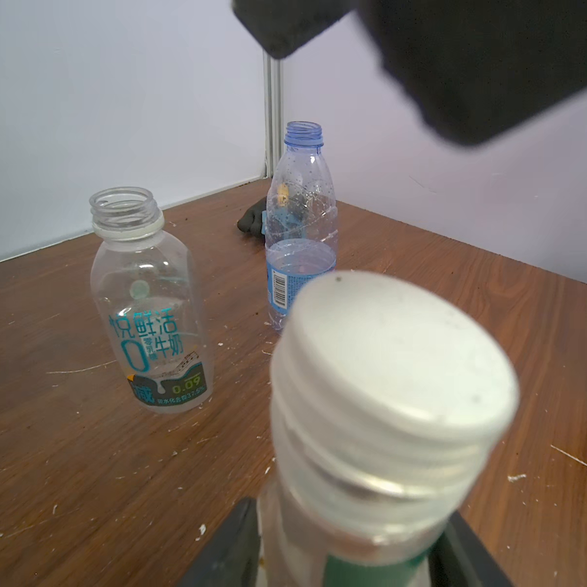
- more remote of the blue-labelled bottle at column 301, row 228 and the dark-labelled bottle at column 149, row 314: the blue-labelled bottle
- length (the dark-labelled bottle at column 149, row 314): 16.2 centimetres
